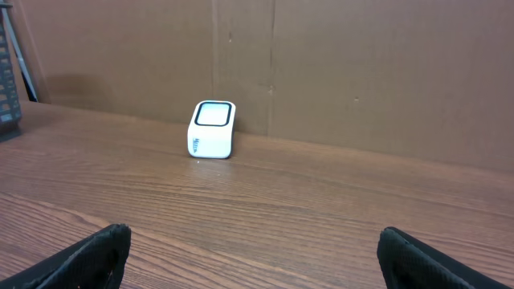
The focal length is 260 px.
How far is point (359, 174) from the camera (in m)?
0.502
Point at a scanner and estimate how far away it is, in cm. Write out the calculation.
Position in the image: (212, 129)
Opposite edges: (188, 127), (234, 131)
Apparent size = sqrt((234 - 188)^2 + (131 - 127)^2) = 46 px
Real size ≈ 9.3 cm
Depth = focal length * real size / apparent size = 260 * 9.3 / 46 = 52.6 cm
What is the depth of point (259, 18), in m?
0.557
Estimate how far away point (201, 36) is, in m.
0.611
